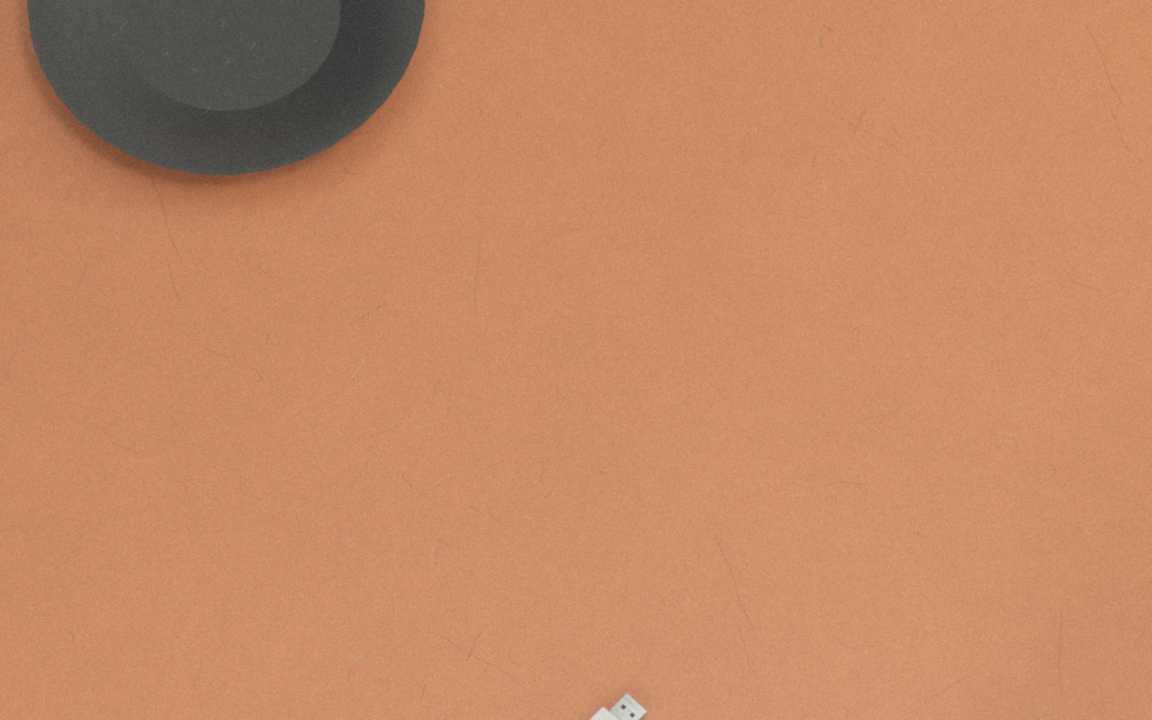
Could you estimate how far the point at [955, 39] is from the camera (metres)?

Close to 1.86 metres.

What's the distance to the point at [187, 13] from the camera position (metres)?

Around 1.86 metres.

Depth of the point at [299, 82] from the viewer (metres)?

1.85 metres from the camera.

In three-dimensional space, how far apart are the point at [187, 13] and the point at [234, 46] (metres)?

approx 0.03 metres

Checking: how far is the point at [210, 434] from my camera right now (metres)?

Looks like 1.78 metres.

What is the distance between the point at [955, 39] and the point at [171, 146], measured point to point (metres)?

Looks like 0.36 metres.

Looking at this photo, what's the depth of the point at [171, 146] (metres)?

Depth: 1.82 metres.

